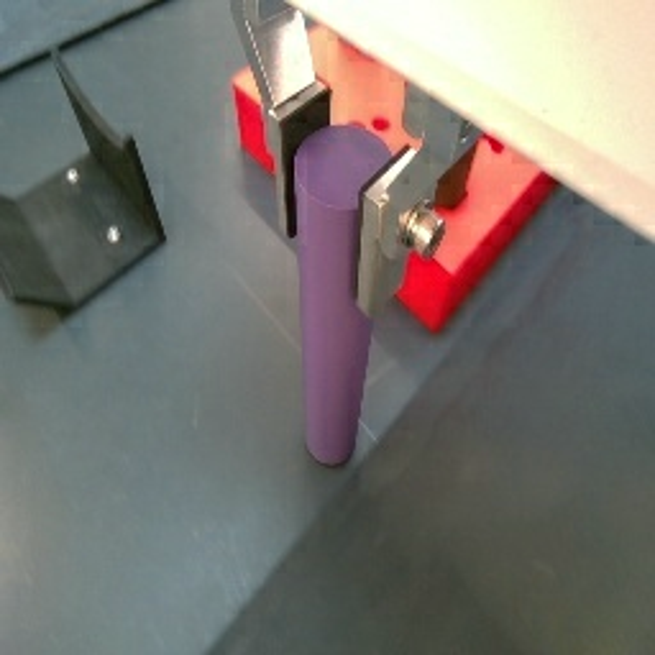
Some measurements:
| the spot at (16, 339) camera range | 11.2 inches |
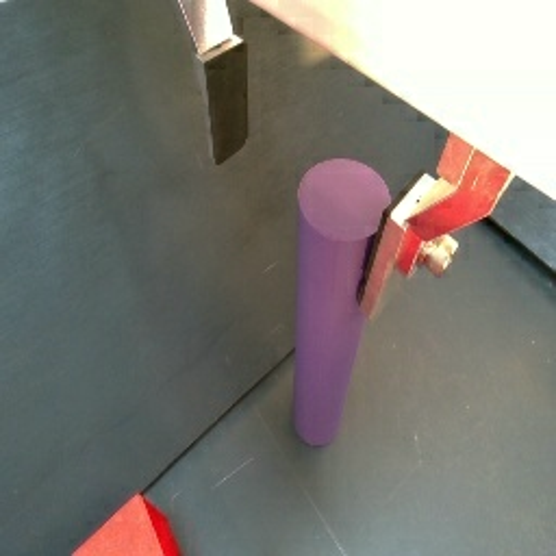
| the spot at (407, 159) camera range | 11.5 inches |
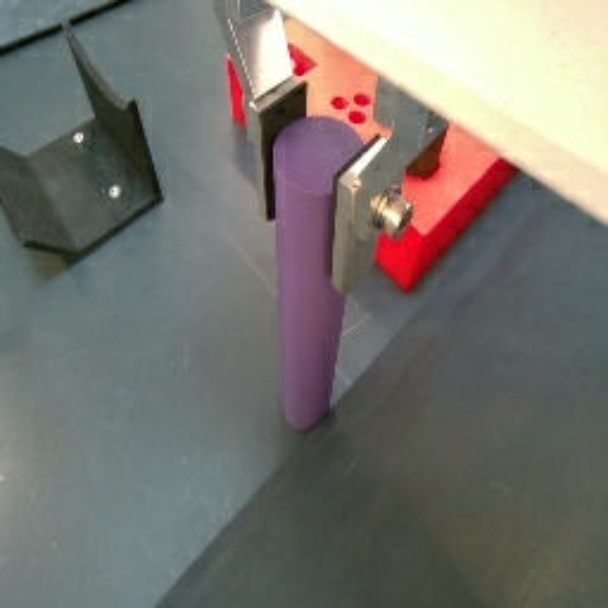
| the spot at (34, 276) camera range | 11.5 inches |
